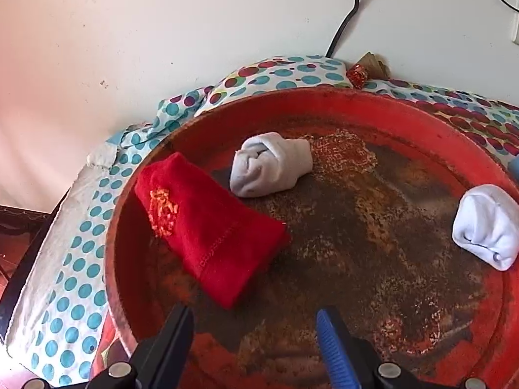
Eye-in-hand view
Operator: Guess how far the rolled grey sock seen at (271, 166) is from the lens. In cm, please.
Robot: 22.5 centimeters.
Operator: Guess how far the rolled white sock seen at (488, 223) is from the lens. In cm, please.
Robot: 16.4 centimeters.
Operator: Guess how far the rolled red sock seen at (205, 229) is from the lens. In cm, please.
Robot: 17.2 centimeters.
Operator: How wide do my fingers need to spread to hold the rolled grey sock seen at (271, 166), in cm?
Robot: Best guess: 4.8 centimeters.
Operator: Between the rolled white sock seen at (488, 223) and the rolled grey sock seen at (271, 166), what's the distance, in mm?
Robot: Around 167 millimeters.
